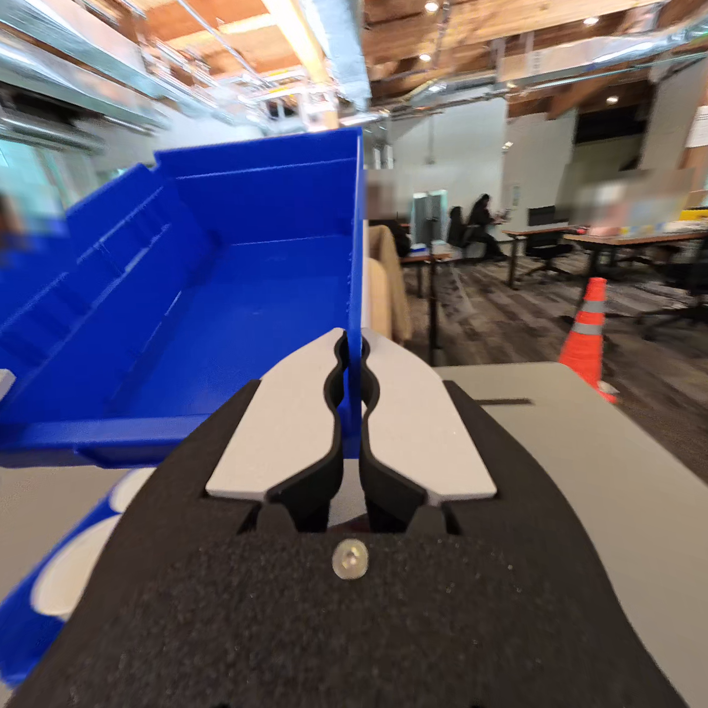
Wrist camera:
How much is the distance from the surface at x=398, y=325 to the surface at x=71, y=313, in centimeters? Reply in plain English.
From the surface at x=398, y=325 to the surface at x=71, y=313 it is 176.7 cm.

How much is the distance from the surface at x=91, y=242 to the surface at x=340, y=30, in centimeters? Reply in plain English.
From the surface at x=91, y=242 to the surface at x=340, y=30 it is 352.4 cm.

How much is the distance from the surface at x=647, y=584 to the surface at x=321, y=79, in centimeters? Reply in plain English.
From the surface at x=647, y=584 to the surface at x=321, y=79 it is 519.5 cm.

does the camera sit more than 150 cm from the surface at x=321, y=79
yes

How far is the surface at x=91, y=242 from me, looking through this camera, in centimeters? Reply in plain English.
The surface at x=91, y=242 appears at a camera distance of 22.4 cm.

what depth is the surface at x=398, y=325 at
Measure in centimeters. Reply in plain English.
The surface at x=398, y=325 lies at roughly 189.8 cm from the camera.

